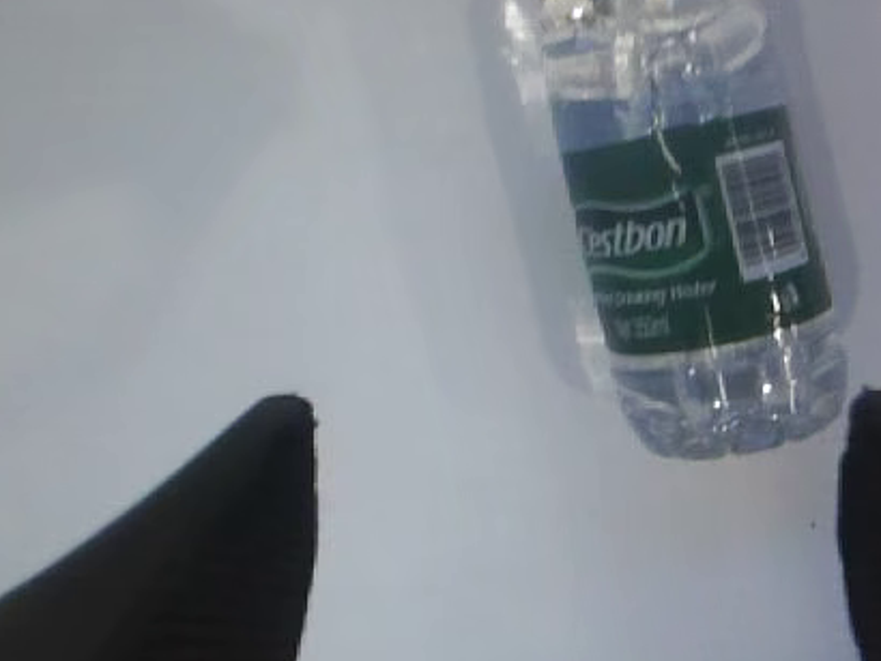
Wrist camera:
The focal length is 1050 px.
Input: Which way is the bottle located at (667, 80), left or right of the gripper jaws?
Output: right
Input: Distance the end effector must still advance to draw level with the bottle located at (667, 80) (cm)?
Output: 15.4 cm
